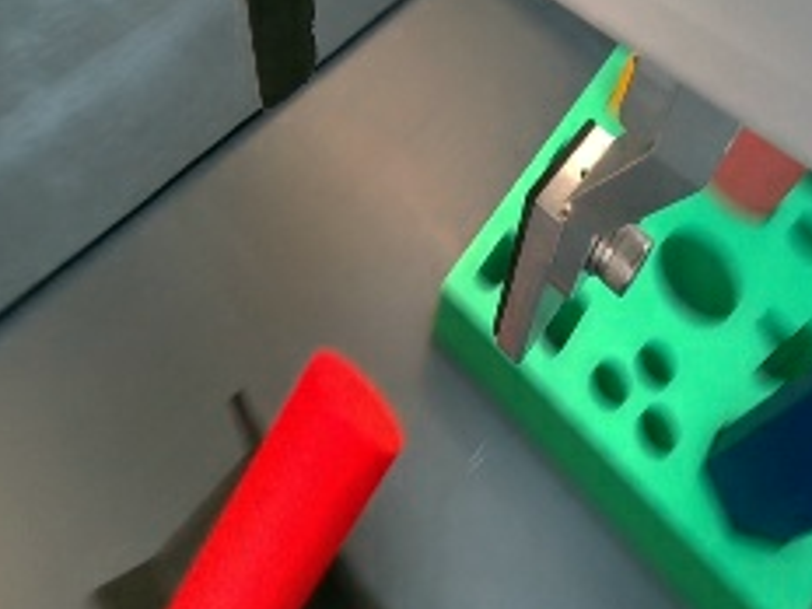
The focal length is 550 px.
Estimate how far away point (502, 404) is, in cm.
36.1
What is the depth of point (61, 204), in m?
0.376
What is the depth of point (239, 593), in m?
0.232
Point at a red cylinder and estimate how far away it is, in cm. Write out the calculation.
Position in the image: (334, 439)
Edge pixels: (216, 528), (316, 586)
Span in the image = √((316 − 216)² + (586 − 528)²) = 116 px
True span ≈ 4.8 cm
Depth = focal length × true span ÷ span in the image = 550 × 4.8 ÷ 116 = 22.8 cm
